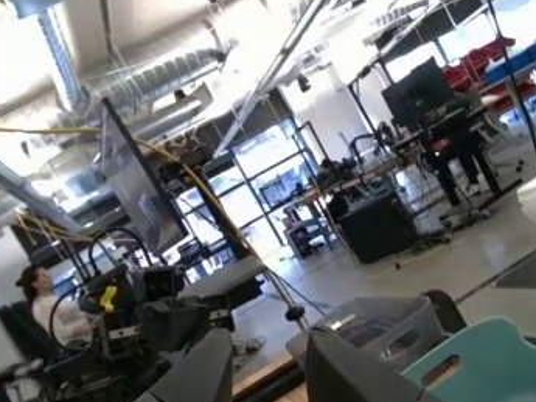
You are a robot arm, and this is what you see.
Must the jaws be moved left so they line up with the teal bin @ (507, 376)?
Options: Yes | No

No

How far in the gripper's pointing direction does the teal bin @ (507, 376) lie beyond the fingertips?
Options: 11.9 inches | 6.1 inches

11.9 inches

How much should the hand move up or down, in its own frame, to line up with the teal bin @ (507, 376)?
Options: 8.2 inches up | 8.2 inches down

8.2 inches down

